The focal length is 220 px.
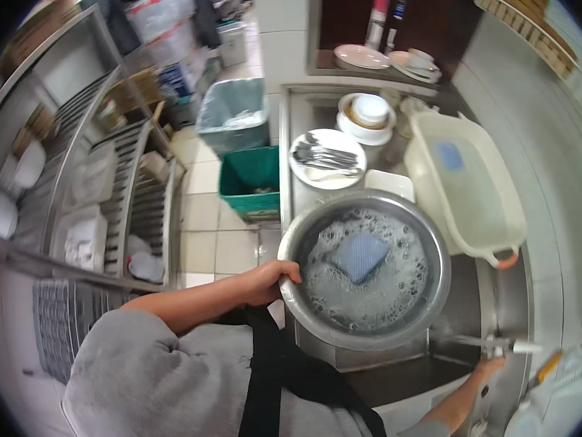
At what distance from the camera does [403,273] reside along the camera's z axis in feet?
1.24

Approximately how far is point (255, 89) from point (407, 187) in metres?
1.08

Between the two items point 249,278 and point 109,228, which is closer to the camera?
point 249,278

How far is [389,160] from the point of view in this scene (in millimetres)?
849

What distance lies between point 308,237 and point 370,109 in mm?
458

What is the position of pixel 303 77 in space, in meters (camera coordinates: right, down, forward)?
(0.046, -0.552, 0.753)

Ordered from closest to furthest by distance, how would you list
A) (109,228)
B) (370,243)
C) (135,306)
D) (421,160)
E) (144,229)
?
(135,306) → (370,243) → (421,160) → (109,228) → (144,229)

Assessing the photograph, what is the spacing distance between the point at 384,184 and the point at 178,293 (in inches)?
22.49

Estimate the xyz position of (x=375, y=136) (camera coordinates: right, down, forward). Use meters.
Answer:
(0.282, -0.276, 0.677)

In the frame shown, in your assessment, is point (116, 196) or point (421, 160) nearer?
point (421, 160)

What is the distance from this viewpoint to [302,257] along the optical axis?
42.9 cm

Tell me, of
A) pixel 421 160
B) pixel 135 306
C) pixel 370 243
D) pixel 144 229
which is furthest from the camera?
pixel 144 229

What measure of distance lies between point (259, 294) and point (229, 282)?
2.07 inches

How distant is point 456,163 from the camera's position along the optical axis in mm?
518

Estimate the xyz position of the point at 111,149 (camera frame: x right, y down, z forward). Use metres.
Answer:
(-0.953, -0.369, 0.857)

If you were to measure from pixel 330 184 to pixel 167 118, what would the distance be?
1600 millimetres

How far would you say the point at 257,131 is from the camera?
3.347 feet

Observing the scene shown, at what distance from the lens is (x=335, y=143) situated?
674 mm

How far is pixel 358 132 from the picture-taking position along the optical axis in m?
0.66

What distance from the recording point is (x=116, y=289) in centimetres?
75.8

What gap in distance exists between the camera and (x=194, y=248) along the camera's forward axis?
1.47 m

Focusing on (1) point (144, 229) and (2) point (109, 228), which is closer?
(2) point (109, 228)

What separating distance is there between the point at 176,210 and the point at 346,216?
1469 millimetres
